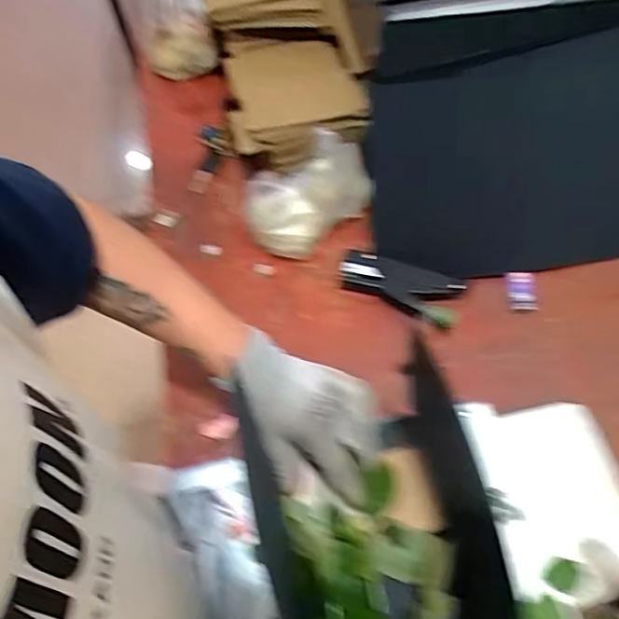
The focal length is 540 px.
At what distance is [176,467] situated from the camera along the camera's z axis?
577 mm

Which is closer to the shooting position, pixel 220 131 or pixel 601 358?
pixel 601 358

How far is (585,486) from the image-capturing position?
1.721 feet

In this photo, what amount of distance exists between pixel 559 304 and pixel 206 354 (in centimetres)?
43.7

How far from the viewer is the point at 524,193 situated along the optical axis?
3.005 ft

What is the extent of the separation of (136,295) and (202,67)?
0.55 m

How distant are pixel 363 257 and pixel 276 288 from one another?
0.377ft

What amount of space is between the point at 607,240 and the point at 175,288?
84.6 cm

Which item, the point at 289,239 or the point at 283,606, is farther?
the point at 289,239

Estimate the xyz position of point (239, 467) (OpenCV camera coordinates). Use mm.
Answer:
(-71, 160, 552)

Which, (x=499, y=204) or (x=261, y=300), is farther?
(x=499, y=204)

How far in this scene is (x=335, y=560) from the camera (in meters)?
0.45

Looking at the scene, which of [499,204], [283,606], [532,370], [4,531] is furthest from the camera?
[499,204]

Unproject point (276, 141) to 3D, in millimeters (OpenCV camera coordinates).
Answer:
(-41, -210, 679)

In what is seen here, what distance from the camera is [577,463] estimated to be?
535 mm

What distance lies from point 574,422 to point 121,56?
5.200 feet

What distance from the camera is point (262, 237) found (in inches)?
26.73

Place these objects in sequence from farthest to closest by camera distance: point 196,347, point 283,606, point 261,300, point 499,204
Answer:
point 499,204, point 261,300, point 283,606, point 196,347

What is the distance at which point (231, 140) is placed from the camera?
0.77m

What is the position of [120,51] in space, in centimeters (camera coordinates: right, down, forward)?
(-55.0, -75.1, 158.7)

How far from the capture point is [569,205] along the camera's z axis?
0.93 meters

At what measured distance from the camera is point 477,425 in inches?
22.02

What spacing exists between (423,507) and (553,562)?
0.12 meters
